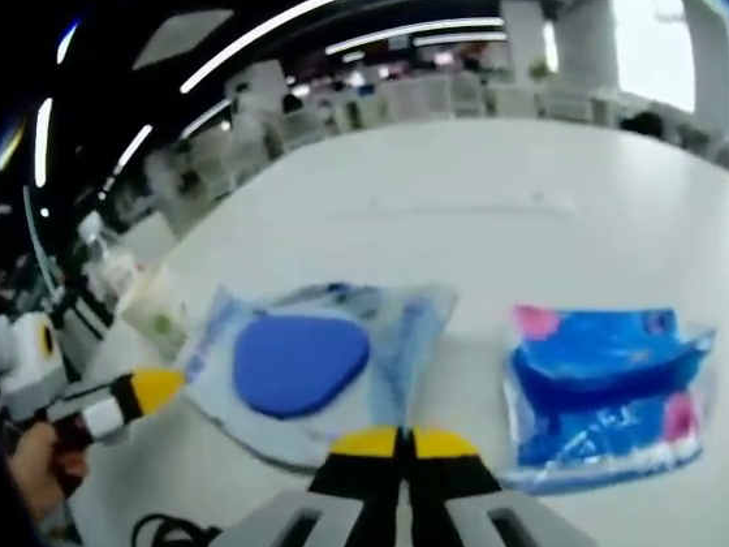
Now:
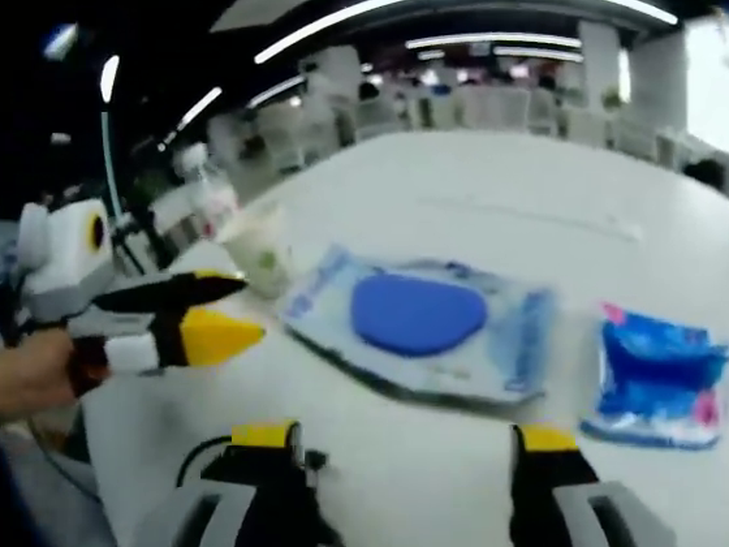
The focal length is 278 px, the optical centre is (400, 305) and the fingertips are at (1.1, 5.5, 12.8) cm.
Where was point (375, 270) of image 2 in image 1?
[257, 313]
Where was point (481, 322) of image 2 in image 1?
[364, 359]
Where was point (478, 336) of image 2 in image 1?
[360, 379]
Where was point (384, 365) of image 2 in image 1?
[261, 432]
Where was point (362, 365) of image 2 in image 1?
[240, 435]
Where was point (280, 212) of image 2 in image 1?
[164, 273]
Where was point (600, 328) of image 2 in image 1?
[510, 353]
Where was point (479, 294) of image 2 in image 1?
[359, 323]
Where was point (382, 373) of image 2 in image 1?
[257, 442]
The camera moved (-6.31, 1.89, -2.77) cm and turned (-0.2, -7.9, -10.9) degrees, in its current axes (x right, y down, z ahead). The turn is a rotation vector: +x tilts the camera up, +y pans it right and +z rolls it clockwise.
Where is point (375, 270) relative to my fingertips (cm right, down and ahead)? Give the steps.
Same point in image 1: (257, 313)
Lens distortion: too large to triangulate
Depth ≈ 25.3 cm
Right of the camera = (x - centre x) × depth / focal length = (375 - 400) × 25.3 / 278 = -2.3 cm
Down from the camera = (y - centre y) × depth / focal length = (270 - 305) × 25.3 / 278 = -3.2 cm
Offset = (right, down, depth) - fingertips = (-2.3, -3.2, 25.3) - (1.1, 5.5, 12.8) = (-3.4, -8.7, 12.5) cm
Would the fingertips close on that exact spot? no
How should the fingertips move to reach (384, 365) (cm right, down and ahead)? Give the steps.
Same point in image 1: (261, 432)
Lens distortion: too large to triangulate
Depth ≈ 17.2 cm
Right of the camera = (x - centre x) × depth / focal length = (384 - 400) × 17.2 / 278 = -1.0 cm
Down from the camera = (y - centre y) × depth / focal length = (365 - 305) × 17.2 / 278 = 3.7 cm
Offset = (right, down, depth) - fingertips = (-1.0, 3.7, 17.2) - (1.1, 5.5, 12.8) = (-2.1, -1.8, 4.4) cm
Would the fingertips close on that exact spot? no
